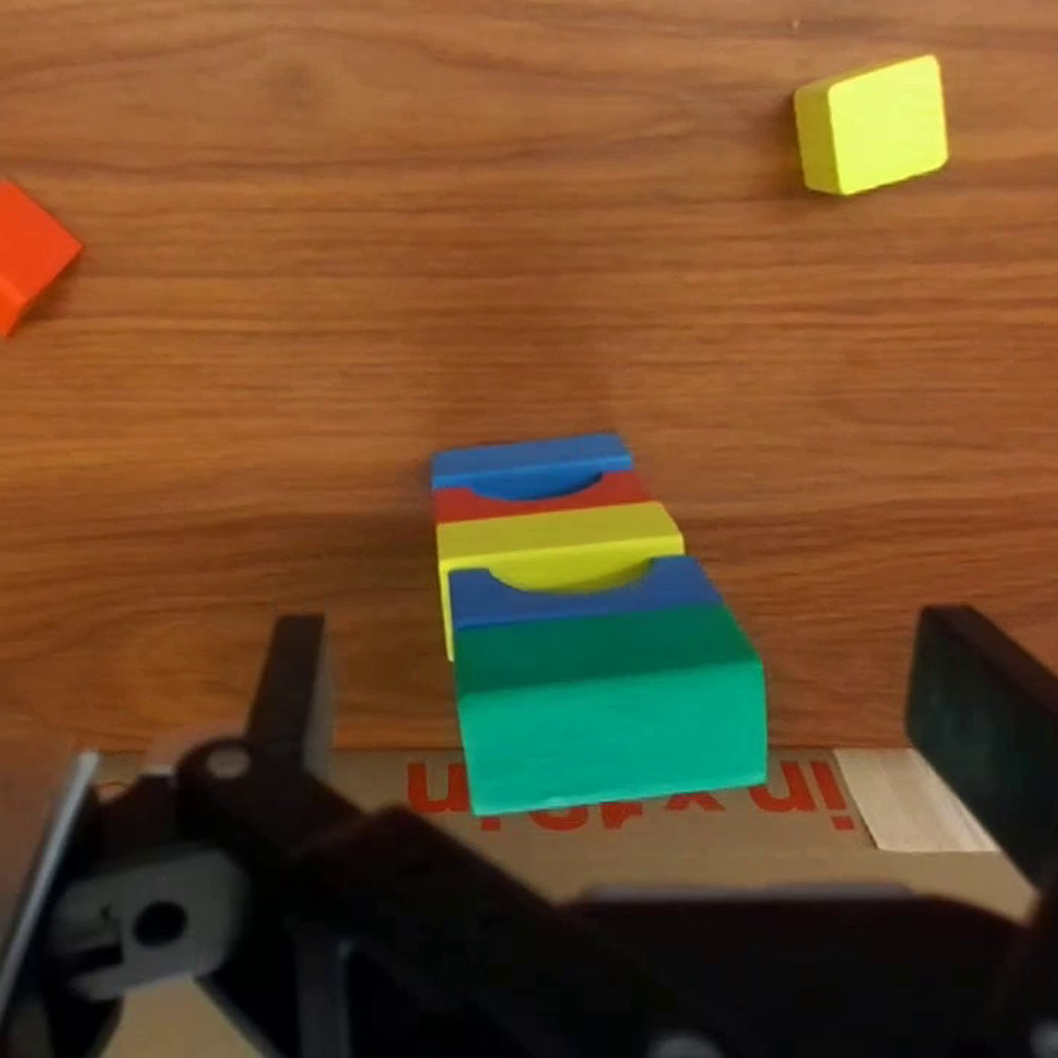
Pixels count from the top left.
In real life, the green block located at x=610, y=735 is about 6.0 centimeters long.
In reality, the green block located at x=610, y=735 is 3.8 centimeters wide.
In this image, the depth of the green block located at x=610, y=735 is roughly 21.6 centimeters.
